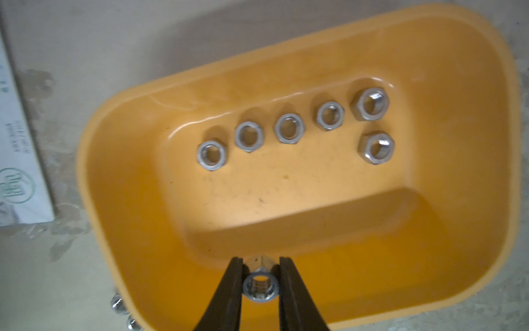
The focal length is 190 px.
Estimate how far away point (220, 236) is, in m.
0.18
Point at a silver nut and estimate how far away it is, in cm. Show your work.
Position in the image: (377, 144)
Edge pixels: (376, 132), (376, 164)
Span in pixels = 164 - 132 = 32 px
Real span ≈ 2.5 cm
Depth = focal length · real span / span in pixels = 190 · 2.5 / 32 = 14.8 cm
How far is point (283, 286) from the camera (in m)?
0.08
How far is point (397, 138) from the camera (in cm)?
16.3
